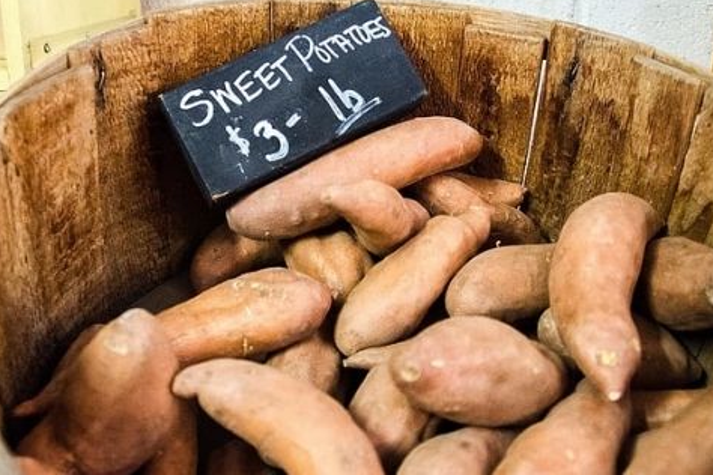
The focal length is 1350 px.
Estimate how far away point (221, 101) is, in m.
1.042
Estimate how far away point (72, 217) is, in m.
0.984
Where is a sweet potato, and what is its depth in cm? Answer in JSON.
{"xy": [349, 167], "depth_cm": 102.1}
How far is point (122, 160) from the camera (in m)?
1.047
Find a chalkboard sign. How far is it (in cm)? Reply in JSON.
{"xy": [292, 99], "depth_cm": 105.1}
